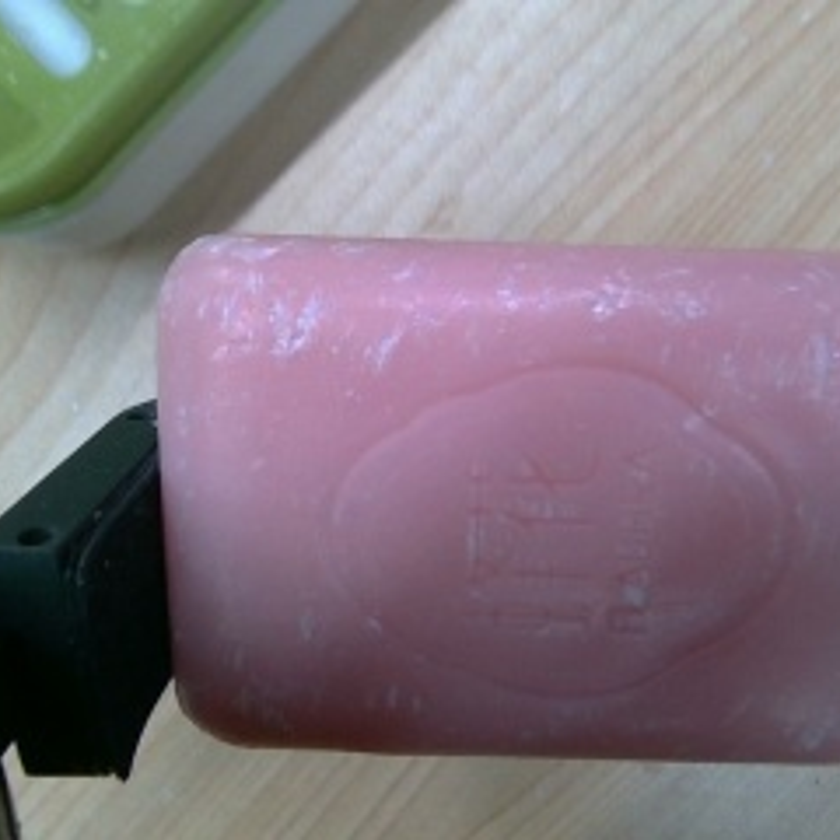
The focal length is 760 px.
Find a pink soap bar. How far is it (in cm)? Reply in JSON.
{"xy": [561, 470], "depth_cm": 6.8}
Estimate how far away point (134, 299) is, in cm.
13.9
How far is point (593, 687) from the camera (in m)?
0.074
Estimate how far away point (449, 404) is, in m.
0.068
